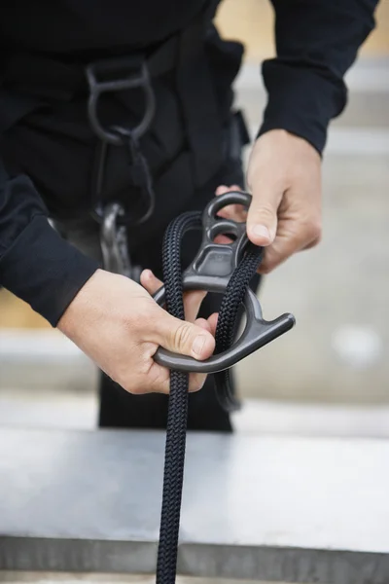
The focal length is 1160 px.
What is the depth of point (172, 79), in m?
1.19
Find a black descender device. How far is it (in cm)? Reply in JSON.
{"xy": [218, 281], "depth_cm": 95.0}
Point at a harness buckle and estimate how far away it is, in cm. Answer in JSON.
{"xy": [119, 83], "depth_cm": 112.8}
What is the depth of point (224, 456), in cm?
105.0
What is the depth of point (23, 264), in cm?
96.0
